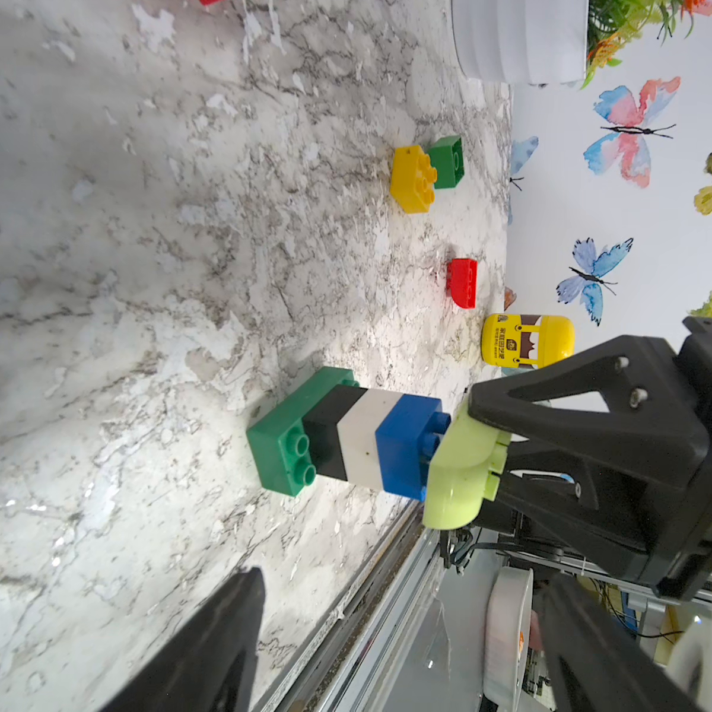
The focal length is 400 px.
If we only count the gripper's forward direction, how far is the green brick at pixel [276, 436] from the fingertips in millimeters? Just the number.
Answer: 78
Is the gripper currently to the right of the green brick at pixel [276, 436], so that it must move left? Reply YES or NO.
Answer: YES
